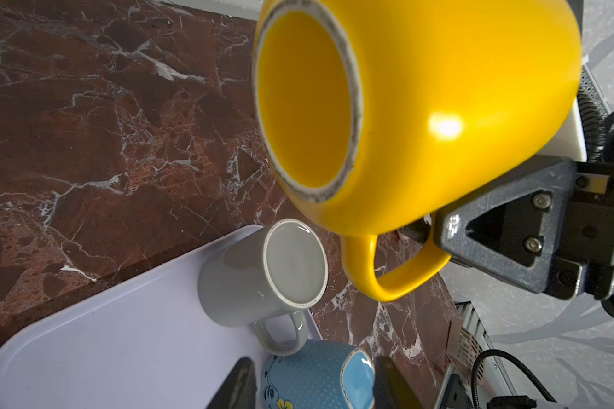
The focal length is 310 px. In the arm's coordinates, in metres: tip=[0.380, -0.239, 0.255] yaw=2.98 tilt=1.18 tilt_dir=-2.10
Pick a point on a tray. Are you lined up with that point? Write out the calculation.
Tray: at (100, 385)
Going straight down, the gripper lands at: (111, 401)
Error right in the image: about -0.010 m
Error up in the image: about 0.010 m
Image right, in the arm's axes = (cos(yaw), sin(yaw)) = (cos(2.98), sin(2.98)) = (-0.987, 0.161)
Image up, in the arm's axes = (-sin(yaw), cos(yaw)) = (-0.161, -0.987)
Move = error right * image right + error up * image up = -0.010 * (-0.987, 0.161) + 0.010 * (-0.161, -0.987) = (0.008, -0.011) m
New position = tip + move = (0.380, -0.239) + (0.008, -0.011) = (0.388, -0.250) m
Length of the move = sqrt(0.008^2 + (-0.011)^2) = 0.014 m
Lined up (within 0.02 m)? 0.014 < 0.02, so yes
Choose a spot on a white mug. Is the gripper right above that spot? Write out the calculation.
White mug: at (260, 280)
Going straight down, the gripper lands at: (111, 401)
Error right in the image: about 0.060 m
Error up in the image: about 0.077 m
Image right, in the arm's axes = (cos(yaw), sin(yaw)) = (cos(2.98), sin(2.98)) = (-0.987, 0.161)
Image up, in the arm's axes = (-sin(yaw), cos(yaw)) = (-0.161, -0.987)
Move = error right * image right + error up * image up = 0.060 * (-0.987, 0.161) + 0.077 * (-0.161, -0.987) = (-0.072, -0.066) m
New position = tip + move = (0.380, -0.239) + (-0.072, -0.066) = (0.308, -0.305) m
Length of the move = sqrt((-0.072)^2 + (-0.066)^2) = 0.098 m
Lined up (within 0.02 m)? 0.098 >= 0.02, so no
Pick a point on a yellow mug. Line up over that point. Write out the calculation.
Yellow mug: at (416, 50)
Going straight down, the gripper lands at: (111, 401)
Error right in the image: about -0.030 m, after correcting for the viewing angle (in raw pixels, the point is right of the landing spot)
Error up in the image: about 0.049 m
Image right, in the arm's axes = (cos(yaw), sin(yaw)) = (cos(2.98), sin(2.98)) = (-0.987, 0.161)
Image up, in the arm's axes = (-sin(yaw), cos(yaw)) = (-0.161, -0.987)
Move = error right * image right + error up * image up = -0.030 * (-0.987, 0.161) + 0.049 * (-0.161, -0.987) = (0.022, -0.053) m
New position = tip + move = (0.380, -0.239) + (0.022, -0.053) = (0.402, -0.292) m
Length of the move = sqrt(0.022^2 + (-0.053)^2) = 0.057 m
Already lined up (within 0.02 m)? 0.057 >= 0.02, so no
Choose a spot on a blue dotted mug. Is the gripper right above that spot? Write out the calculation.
Blue dotted mug: at (315, 383)
Going straight down, the gripper lands at: (111, 401)
Error right in the image: about 0.150 m
Error up in the image: about 0.013 m
Image right, in the arm's axes = (cos(yaw), sin(yaw)) = (cos(2.98), sin(2.98)) = (-0.987, 0.161)
Image up, in the arm's axes = (-sin(yaw), cos(yaw)) = (-0.161, -0.987)
Move = error right * image right + error up * image up = 0.150 * (-0.987, 0.161) + 0.013 * (-0.161, -0.987) = (-0.150, 0.011) m
New position = tip + move = (0.380, -0.239) + (-0.150, 0.011) = (0.230, -0.228) m
Length of the move = sqrt((-0.150)^2 + 0.011^2) = 0.150 m
Lined up (within 0.02 m)? 0.150 >= 0.02, so no
